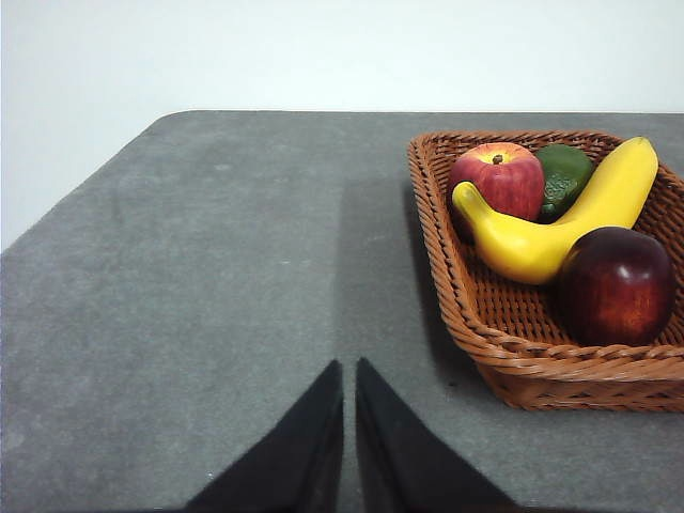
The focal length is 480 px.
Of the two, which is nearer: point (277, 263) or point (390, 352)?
point (390, 352)

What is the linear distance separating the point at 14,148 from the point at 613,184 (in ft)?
2.599

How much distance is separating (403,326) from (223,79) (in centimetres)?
50.7

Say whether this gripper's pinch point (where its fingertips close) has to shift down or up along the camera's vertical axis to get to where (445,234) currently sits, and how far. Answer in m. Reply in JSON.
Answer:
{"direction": "up", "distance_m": 0.043}

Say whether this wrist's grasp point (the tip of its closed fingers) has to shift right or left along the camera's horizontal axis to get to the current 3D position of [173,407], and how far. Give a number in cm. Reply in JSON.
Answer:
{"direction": "left", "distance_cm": 9.5}

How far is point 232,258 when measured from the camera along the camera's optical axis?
14.94 inches

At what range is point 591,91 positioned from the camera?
2.244 feet

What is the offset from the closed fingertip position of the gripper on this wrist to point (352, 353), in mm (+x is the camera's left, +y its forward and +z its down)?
(0, 169, 28)

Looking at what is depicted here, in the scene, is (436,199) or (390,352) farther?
(436,199)

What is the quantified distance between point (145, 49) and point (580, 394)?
66.4 centimetres

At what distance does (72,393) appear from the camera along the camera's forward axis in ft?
0.874

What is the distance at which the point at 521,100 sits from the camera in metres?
0.690

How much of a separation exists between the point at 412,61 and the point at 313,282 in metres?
0.434

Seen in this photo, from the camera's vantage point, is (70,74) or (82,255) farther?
(70,74)

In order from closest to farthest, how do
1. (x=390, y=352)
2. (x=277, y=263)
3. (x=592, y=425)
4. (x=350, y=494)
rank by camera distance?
(x=350, y=494)
(x=592, y=425)
(x=390, y=352)
(x=277, y=263)

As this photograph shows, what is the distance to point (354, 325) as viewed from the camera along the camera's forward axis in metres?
0.313

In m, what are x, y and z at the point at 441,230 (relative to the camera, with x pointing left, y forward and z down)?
(-0.055, 0.292, -0.016)

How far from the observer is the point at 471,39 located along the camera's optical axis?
64.6 cm

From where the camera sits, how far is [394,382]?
0.896 ft

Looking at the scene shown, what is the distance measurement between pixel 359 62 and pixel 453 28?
12.9 cm

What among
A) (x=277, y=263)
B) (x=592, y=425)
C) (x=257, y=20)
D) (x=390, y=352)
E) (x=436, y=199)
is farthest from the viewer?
(x=257, y=20)

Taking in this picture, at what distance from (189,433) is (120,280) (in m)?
0.156

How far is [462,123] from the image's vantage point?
659 mm

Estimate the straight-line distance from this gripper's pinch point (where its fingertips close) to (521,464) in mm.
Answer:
151

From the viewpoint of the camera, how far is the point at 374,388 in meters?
0.104

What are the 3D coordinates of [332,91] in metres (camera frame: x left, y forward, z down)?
(0.024, 0.680, -0.232)

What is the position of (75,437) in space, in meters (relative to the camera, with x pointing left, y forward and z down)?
(0.137, 0.243, 0.090)
